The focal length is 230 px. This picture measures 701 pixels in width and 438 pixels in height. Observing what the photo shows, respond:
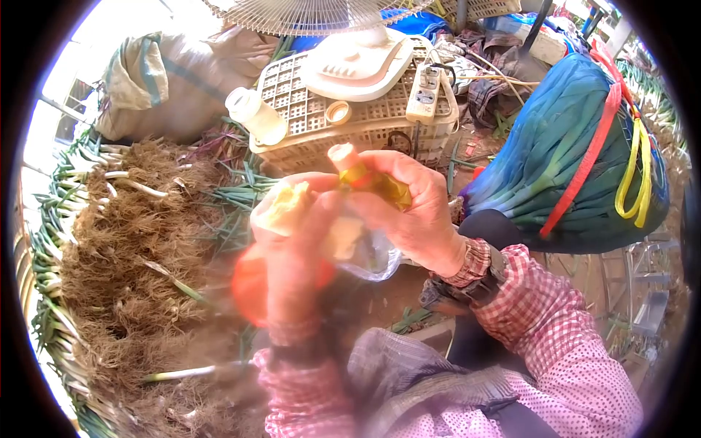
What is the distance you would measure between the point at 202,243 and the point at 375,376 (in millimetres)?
781

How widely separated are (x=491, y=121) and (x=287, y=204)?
0.856 m

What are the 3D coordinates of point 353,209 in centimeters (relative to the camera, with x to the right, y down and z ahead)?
(-0.4, -1.8, 17.1)

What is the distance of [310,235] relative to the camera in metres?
0.171

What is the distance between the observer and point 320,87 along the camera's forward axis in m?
0.447

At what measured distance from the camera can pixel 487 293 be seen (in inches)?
7.79

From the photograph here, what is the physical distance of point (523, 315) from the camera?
0.629ft

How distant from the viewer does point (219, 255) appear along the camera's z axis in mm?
776

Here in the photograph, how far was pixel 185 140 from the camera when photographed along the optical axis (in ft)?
2.446

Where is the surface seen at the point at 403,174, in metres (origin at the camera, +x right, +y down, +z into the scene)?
(0.037, -0.047, 0.175)

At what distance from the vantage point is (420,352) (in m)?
0.421

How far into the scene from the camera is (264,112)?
431 millimetres

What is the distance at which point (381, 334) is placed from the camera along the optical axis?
0.460 meters

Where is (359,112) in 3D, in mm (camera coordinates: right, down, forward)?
(3, -276, 463)
